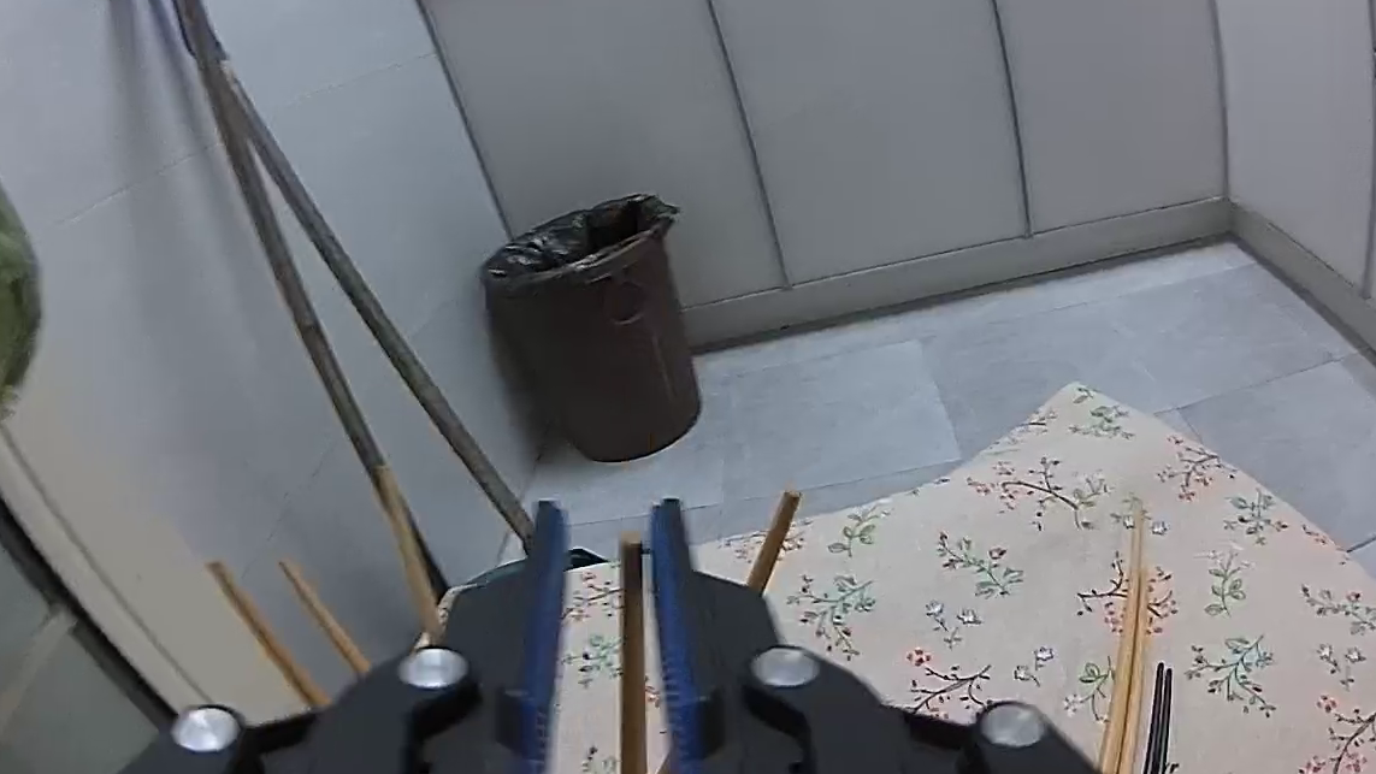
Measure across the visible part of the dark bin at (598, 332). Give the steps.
Physical size: about 36.5 cm
Opposite edges: (575, 211), (605, 462)
Size in pixels = sqrt((605 - 575)^2 + (462 - 211)^2) = 253 px
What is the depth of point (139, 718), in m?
0.290
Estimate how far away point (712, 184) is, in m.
1.073
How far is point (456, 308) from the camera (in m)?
0.957
